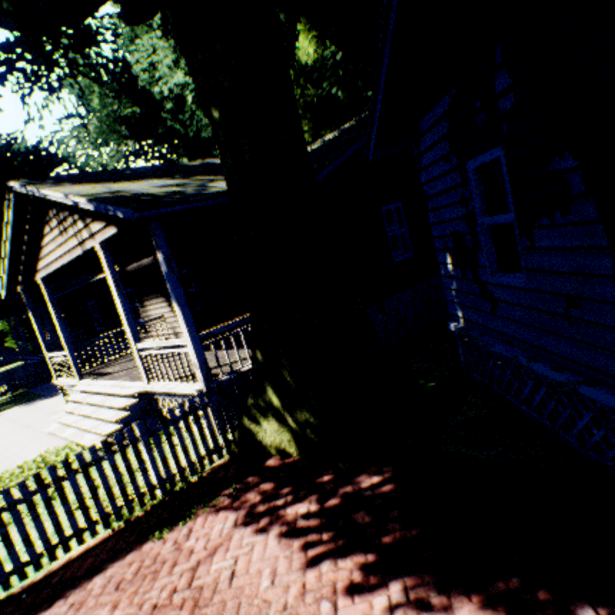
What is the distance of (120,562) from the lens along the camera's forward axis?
5.27 m

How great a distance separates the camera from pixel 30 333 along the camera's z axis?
152 ft

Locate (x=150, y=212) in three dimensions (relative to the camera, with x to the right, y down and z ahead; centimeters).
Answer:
(-270, -159, 768)

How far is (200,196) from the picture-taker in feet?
27.8

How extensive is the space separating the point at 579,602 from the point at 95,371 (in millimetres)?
15674

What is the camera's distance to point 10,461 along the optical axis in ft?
35.3

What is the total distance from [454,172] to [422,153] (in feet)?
4.23

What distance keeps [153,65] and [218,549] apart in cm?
5054

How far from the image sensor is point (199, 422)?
733 centimetres

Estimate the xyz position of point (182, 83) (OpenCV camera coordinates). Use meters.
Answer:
(-11.79, -20.34, 42.94)

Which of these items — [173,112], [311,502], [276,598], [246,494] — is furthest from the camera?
[173,112]

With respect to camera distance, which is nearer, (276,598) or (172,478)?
(276,598)

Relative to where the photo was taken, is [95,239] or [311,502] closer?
[311,502]

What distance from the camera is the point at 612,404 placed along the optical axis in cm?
436

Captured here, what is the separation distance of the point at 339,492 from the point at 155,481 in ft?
9.70

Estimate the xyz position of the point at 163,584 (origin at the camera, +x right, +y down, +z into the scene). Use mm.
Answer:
(-1614, 3087, 4692)

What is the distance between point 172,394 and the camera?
9877mm

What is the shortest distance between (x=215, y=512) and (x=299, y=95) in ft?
62.0

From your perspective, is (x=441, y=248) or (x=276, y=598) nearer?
(x=276, y=598)

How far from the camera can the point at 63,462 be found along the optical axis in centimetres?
574

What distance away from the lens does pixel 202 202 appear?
27.8 ft

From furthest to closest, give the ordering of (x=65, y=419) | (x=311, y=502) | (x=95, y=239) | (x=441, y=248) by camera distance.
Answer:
(x=65, y=419), (x=95, y=239), (x=441, y=248), (x=311, y=502)

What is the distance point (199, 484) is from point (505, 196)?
22.9ft
